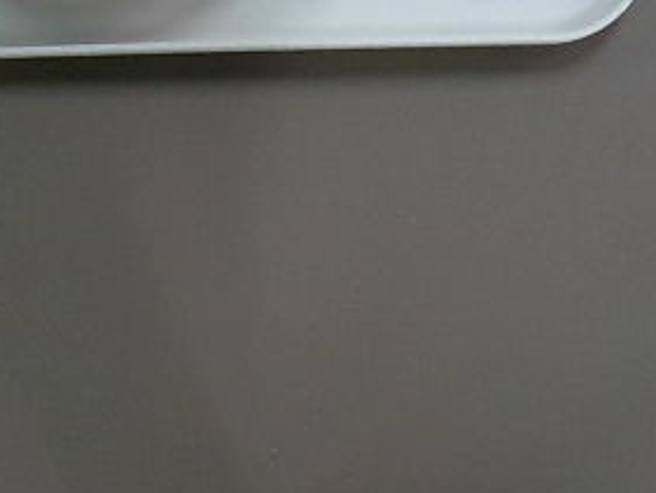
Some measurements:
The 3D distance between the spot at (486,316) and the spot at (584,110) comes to 8.5 centimetres.
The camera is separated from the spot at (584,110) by 40.8 centimetres.
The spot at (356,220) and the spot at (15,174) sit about 13.4 centimetres from each other.
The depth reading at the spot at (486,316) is 40.4 centimetres.
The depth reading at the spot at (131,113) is 41.9 centimetres.
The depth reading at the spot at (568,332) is 40.1 centimetres.
